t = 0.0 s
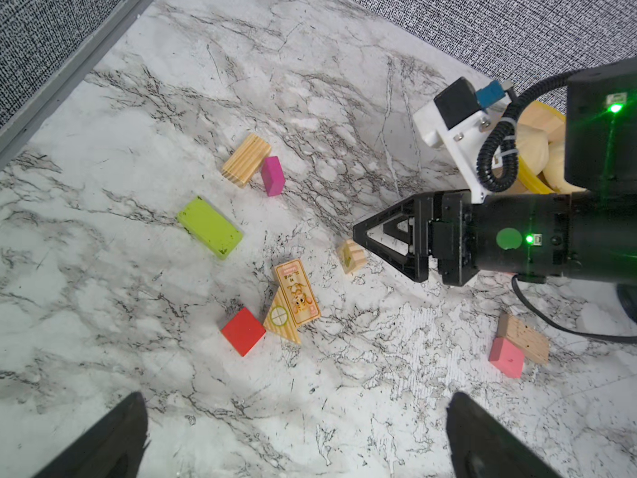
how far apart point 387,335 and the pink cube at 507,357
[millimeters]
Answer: approx. 143 mm
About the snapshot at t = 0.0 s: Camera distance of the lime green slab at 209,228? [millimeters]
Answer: approx. 293 mm
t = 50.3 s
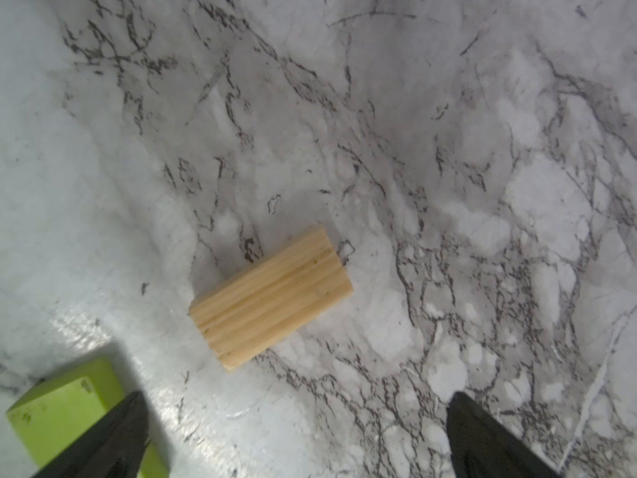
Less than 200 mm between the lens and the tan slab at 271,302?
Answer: yep
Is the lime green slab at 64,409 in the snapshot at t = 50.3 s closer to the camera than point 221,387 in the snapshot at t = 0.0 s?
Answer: yep
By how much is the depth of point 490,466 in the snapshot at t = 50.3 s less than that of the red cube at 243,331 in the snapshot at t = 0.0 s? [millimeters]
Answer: 198 mm
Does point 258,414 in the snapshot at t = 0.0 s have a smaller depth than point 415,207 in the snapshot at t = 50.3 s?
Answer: nope
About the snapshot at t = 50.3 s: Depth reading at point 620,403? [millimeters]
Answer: approx. 196 mm
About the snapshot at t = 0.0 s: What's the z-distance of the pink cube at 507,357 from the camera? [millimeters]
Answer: approx. 362 mm
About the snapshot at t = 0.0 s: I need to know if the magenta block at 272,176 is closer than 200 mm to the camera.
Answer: nope
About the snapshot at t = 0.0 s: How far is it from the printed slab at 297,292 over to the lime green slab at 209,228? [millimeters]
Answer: approx. 106 mm
